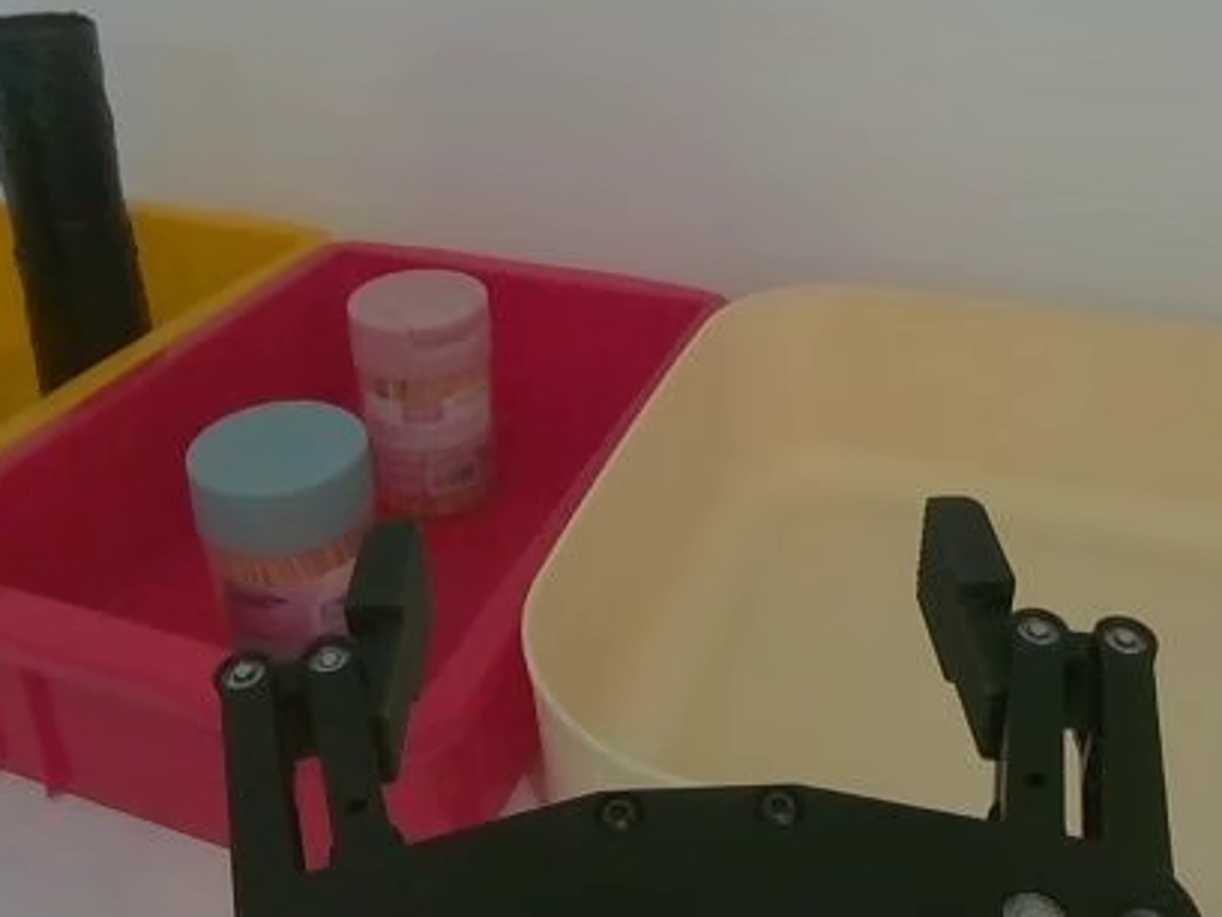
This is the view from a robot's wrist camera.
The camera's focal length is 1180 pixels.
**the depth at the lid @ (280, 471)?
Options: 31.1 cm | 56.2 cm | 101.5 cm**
31.1 cm

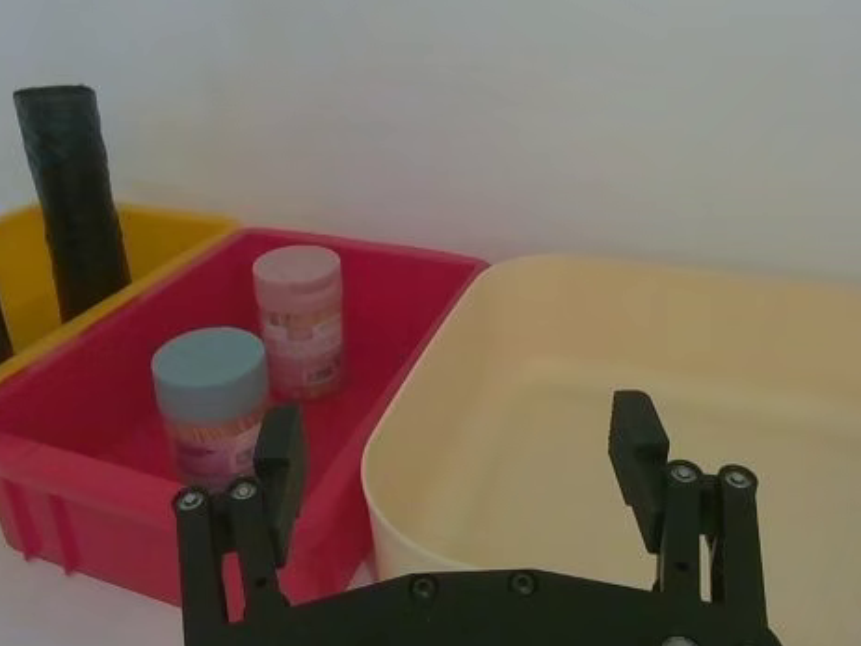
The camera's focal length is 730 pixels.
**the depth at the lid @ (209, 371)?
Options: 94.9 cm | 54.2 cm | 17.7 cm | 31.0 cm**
31.0 cm

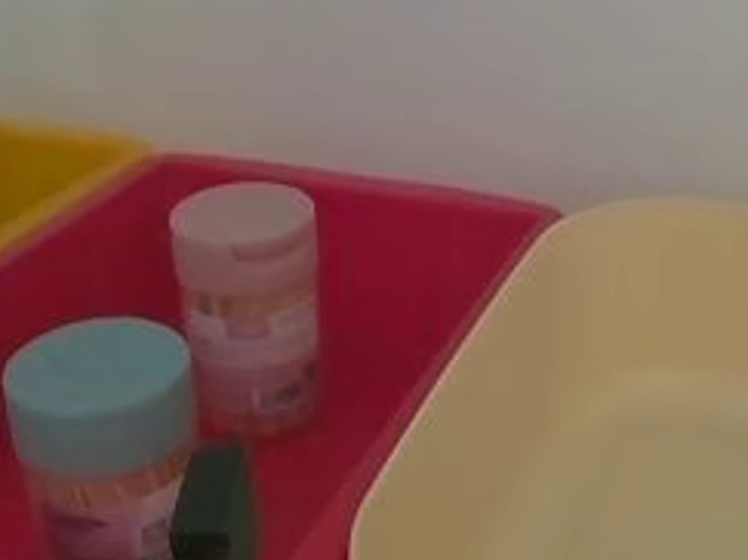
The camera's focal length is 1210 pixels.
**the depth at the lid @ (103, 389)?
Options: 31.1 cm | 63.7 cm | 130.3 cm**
31.1 cm

